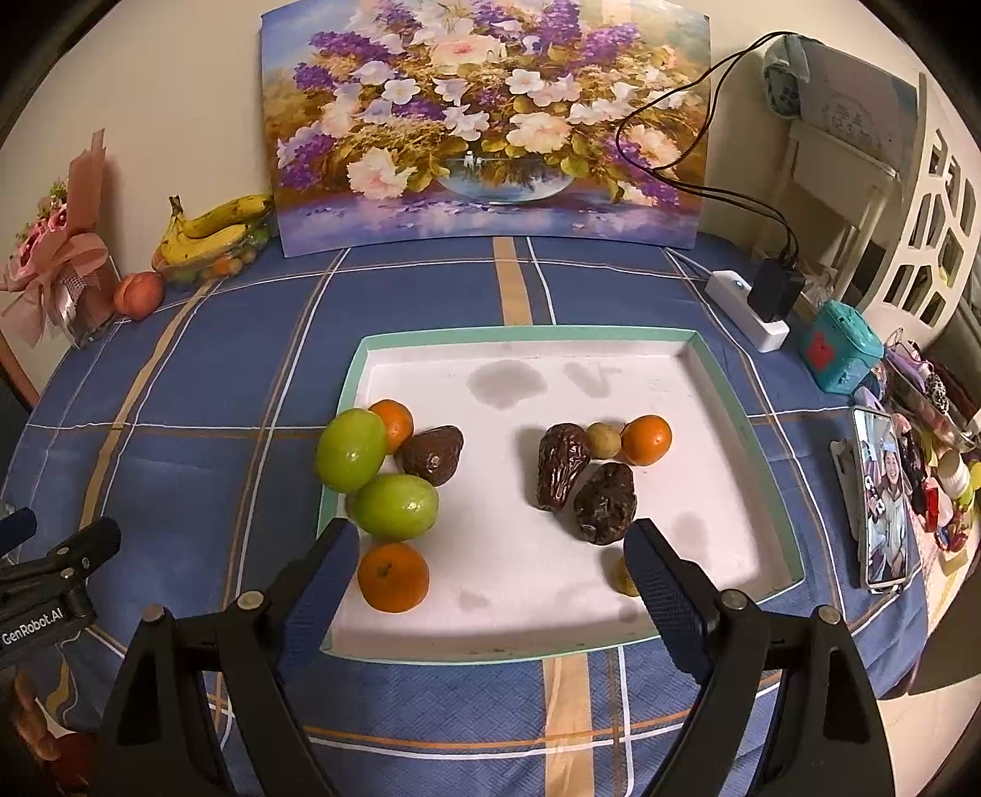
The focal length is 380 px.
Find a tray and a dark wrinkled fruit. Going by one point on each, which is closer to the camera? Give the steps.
Tray: pixel (515, 588), depth ≈ 19.8 cm
Dark wrinkled fruit: pixel (563, 449), depth ≈ 21.9 cm
Comparison: 19.8 < 21.9
Closer: tray
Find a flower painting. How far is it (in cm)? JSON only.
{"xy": [414, 117], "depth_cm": 33.2}
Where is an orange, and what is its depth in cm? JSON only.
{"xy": [393, 574], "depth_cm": 17.3}
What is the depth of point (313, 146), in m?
0.34
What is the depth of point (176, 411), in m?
0.27
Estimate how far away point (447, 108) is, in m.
0.33
